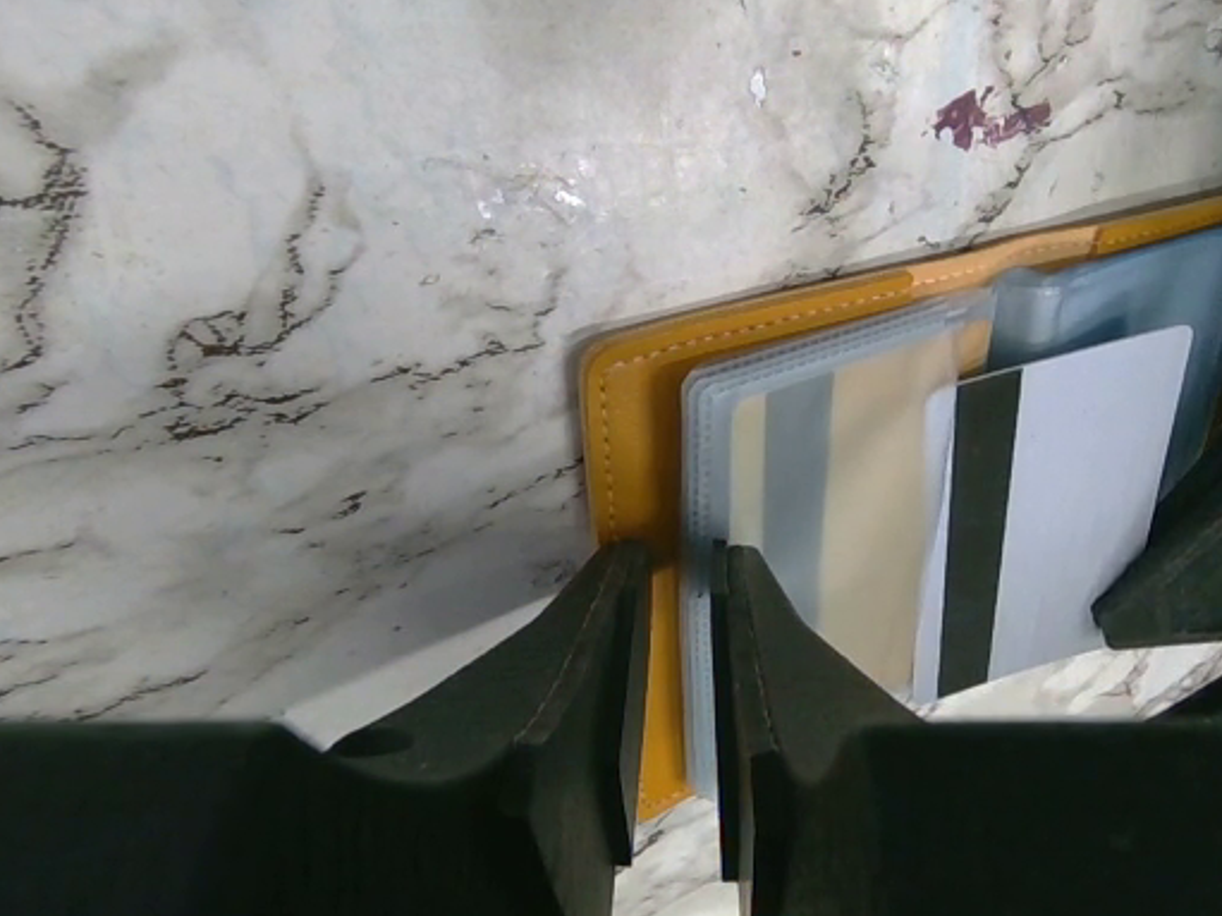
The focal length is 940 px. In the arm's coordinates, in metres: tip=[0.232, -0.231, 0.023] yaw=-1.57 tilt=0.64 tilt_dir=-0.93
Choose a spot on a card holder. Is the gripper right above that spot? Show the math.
Card holder: pixel (630, 407)
Spot straight below the gripper: (674, 558)
Offset right in the picture ≈ -0.004 m
Offset up in the picture ≈ 0.026 m
Picture right, in the arm's axes = (cos(yaw), sin(yaw)) = (cos(-1.57), sin(-1.57)) = (0.001, -1.000)
Picture up, in the arm's axes = (-sin(yaw), cos(yaw)) = (1.000, 0.001)
Move = offset right * picture right + offset up * picture up = -0.004 * (0.001, -1.000) + 0.026 * (1.000, 0.001) = (0.026, 0.004) m
Target = tip + move = (0.232, -0.231) + (0.026, 0.004) = (0.258, -0.227) m
Length of the move = sqrt(0.026^2 + 0.004^2) = 0.026 m
Lined up (within 0.02 m)? 0.026 >= 0.02, so no
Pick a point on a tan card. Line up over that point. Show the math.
Tan card: pixel (871, 496)
Spot straight below the gripper: (674, 558)
Offset right in the picture ≈ 0.038 m
Offset up in the picture ≈ 0.001 m
Picture right, in the arm's axes = (cos(yaw), sin(yaw)) = (cos(-1.57), sin(-1.57)) = (0.001, -1.000)
Picture up, in the arm's axes = (-sin(yaw), cos(yaw)) = (1.000, 0.001)
Move = offset right * picture right + offset up * picture up = 0.038 * (0.001, -1.000) + 0.001 * (1.000, 0.001) = (0.001, -0.038) m
Target = tip + move = (0.232, -0.231) + (0.001, -0.038) = (0.233, -0.269) m
Length of the move = sqrt(0.001^2 + (-0.038)^2) = 0.038 m
Lined up before the move (within 0.02 m)? 0.038 >= 0.02, so no
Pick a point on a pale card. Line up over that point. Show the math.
Pale card: pixel (1074, 474)
Spot straight below the gripper: (674, 558)
Offset right in the picture ≈ 0.083 m
Offset up in the picture ≈ -0.005 m (measured in the arm's xy plane; from this camera angle, the point appears above the landing spot)
Picture right, in the arm's axes = (cos(yaw), sin(yaw)) = (cos(-1.57), sin(-1.57)) = (0.001, -1.000)
Picture up, in the arm's axes = (-sin(yaw), cos(yaw)) = (1.000, 0.001)
Move = offset right * picture right + offset up * picture up = 0.083 * (0.001, -1.000) + (-0.005) * (1.000, 0.001) = (-0.005, -0.083) m
Target = tip + move = (0.232, -0.231) + (-0.005, -0.083) = (0.227, -0.314) m
Length of the move = sqrt((-0.005)^2 + (-0.083)^2) = 0.083 m
Lined up before the move (within 0.02 m)? 0.083 >= 0.02, so no
